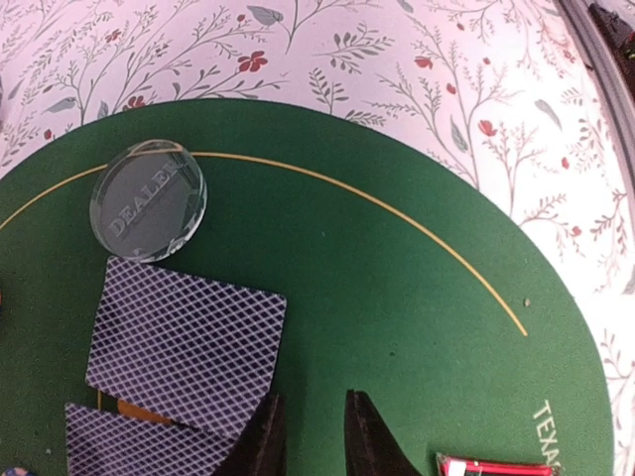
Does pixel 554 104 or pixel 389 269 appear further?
pixel 554 104

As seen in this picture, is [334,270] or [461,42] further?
[461,42]

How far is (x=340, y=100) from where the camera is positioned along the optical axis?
0.562 ft

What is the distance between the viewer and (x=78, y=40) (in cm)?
19.7

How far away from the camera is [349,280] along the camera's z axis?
13.9 centimetres

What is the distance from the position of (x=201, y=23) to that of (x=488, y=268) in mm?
233

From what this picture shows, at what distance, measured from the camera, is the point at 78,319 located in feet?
0.429

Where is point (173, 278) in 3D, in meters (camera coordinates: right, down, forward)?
(-0.061, 0.019, 0.137)

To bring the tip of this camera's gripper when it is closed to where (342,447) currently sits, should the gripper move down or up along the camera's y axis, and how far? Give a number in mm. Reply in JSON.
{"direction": "down", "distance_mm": 34}

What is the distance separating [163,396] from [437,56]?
0.238 meters

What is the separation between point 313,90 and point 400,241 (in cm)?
9.4

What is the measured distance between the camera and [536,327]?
13.3 centimetres

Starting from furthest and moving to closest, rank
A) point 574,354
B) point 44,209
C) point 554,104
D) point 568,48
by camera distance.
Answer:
point 568,48
point 554,104
point 44,209
point 574,354

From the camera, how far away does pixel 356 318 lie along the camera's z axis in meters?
0.135

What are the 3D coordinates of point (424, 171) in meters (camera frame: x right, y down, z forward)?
(0.053, -0.030, 0.157)

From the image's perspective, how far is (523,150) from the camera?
0.541 ft

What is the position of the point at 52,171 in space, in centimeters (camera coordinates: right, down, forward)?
(-15.6, -3.7, 15.7)

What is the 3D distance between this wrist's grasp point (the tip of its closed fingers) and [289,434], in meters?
0.040

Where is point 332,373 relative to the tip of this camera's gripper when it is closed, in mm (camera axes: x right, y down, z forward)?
(7, 4, 34)

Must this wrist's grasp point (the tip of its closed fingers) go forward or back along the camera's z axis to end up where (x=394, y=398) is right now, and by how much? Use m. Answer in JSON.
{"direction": "forward", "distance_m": 0.031}

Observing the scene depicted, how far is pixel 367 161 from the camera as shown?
0.158 meters

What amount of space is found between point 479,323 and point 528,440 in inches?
2.58

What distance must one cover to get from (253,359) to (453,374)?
8.4 cm

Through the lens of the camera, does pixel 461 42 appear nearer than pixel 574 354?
No

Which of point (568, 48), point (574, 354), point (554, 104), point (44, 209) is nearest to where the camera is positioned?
point (574, 354)

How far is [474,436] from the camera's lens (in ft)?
0.386

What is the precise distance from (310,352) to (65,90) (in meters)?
0.233
